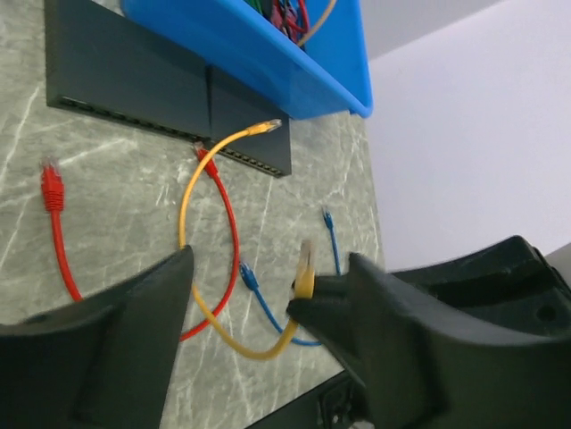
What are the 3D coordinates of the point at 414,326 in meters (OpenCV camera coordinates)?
(0.028, 0.024, 0.075)

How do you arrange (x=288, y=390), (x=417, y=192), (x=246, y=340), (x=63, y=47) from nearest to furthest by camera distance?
1. (x=63, y=47)
2. (x=246, y=340)
3. (x=288, y=390)
4. (x=417, y=192)

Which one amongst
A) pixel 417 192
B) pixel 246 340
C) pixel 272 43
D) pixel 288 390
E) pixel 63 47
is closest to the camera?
pixel 63 47

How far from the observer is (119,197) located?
0.323m

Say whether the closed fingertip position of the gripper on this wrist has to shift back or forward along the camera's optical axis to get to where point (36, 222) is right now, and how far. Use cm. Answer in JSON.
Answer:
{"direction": "forward", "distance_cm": 11.5}

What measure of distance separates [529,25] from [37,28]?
0.867m

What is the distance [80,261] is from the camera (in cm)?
28.5

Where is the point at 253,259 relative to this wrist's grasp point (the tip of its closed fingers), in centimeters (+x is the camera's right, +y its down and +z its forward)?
(-3.4, 3.8, 30.8)

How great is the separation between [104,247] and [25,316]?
77 millimetres

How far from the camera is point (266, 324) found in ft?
1.491

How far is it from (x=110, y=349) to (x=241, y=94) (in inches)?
16.56

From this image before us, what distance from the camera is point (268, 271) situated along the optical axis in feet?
1.564

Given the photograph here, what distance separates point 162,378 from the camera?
0.114 m

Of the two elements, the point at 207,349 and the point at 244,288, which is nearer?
the point at 207,349

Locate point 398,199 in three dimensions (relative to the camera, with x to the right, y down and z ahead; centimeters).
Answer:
(27.6, -4.1, 84.3)

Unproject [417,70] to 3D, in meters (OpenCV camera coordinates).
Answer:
(0.326, -0.359, 0.850)

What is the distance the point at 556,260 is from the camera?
0.548 feet

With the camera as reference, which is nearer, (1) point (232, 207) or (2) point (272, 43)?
(2) point (272, 43)

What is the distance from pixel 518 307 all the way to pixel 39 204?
1.045 ft

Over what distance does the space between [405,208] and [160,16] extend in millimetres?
661

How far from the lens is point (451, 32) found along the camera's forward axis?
811 millimetres

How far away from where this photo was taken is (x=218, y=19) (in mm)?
339

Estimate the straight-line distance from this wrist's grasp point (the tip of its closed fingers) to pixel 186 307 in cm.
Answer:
4.0

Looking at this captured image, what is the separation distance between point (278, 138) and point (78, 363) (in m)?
0.464

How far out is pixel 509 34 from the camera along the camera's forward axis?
0.736 metres

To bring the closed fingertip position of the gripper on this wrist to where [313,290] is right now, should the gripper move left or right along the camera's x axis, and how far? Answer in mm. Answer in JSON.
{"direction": "right", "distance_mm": 21}

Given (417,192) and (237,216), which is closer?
(237,216)
